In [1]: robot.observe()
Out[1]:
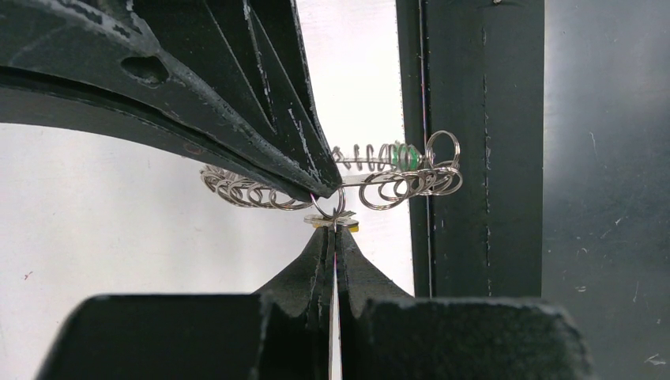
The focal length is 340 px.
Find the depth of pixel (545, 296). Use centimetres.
40.2 cm
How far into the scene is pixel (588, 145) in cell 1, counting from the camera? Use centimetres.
38.5 cm
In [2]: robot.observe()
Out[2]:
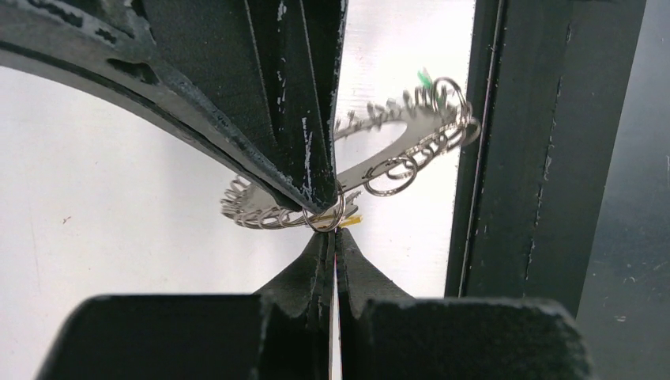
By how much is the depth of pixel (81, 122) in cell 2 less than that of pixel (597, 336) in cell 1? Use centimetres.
7.5 cm
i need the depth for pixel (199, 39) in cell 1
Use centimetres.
9.9 cm
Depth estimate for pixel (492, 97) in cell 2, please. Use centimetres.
34.1 cm
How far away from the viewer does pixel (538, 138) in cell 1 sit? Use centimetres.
37.8 cm
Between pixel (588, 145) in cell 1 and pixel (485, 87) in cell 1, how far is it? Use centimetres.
13.9 cm
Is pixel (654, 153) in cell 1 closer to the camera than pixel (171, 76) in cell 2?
No
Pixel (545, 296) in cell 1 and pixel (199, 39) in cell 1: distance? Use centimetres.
44.8 cm
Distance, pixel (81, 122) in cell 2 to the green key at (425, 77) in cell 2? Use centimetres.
34.5 cm
